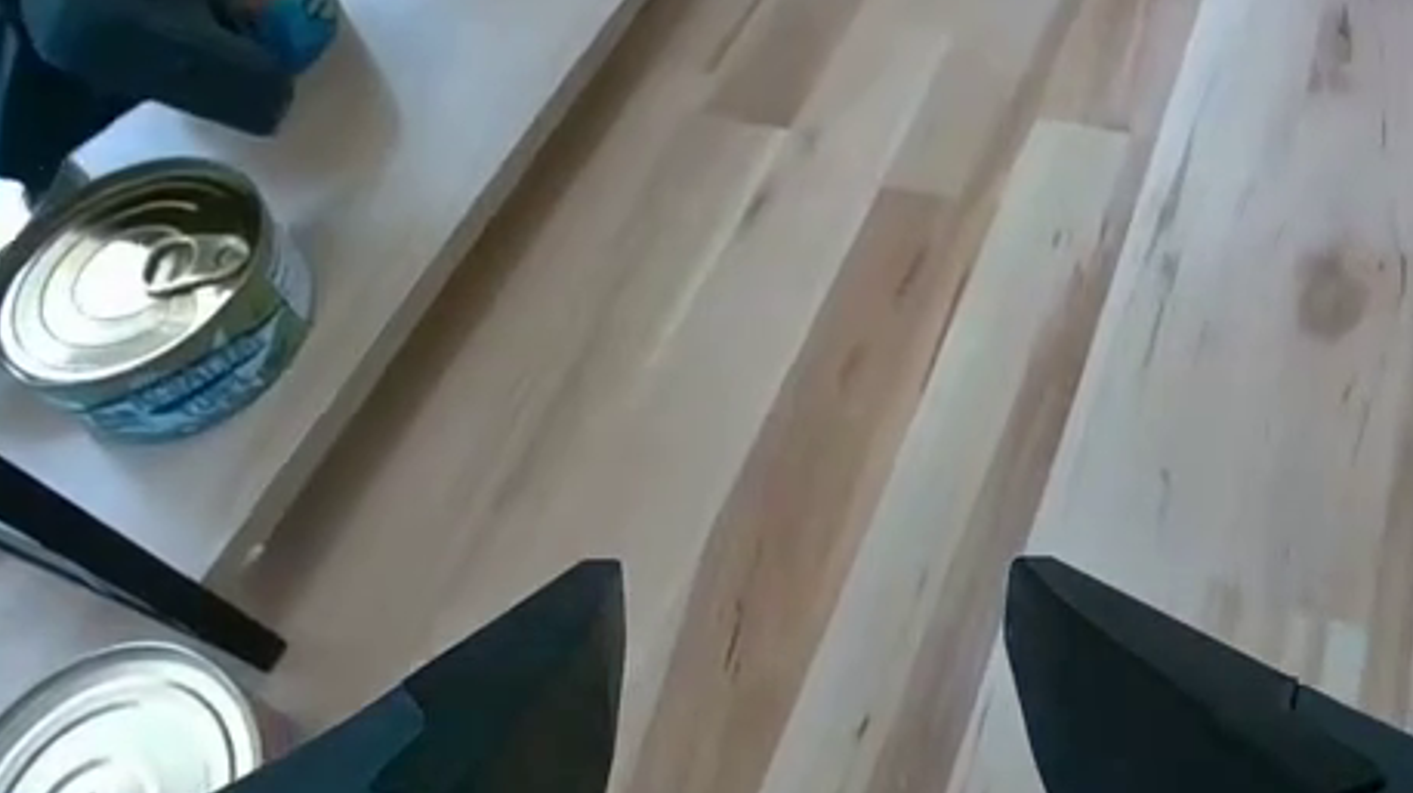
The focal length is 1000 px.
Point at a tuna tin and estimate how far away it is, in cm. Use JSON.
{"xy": [146, 316], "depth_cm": 27.5}
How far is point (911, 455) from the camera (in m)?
0.304
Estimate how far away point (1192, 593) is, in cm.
26.8
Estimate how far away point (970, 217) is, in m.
0.351
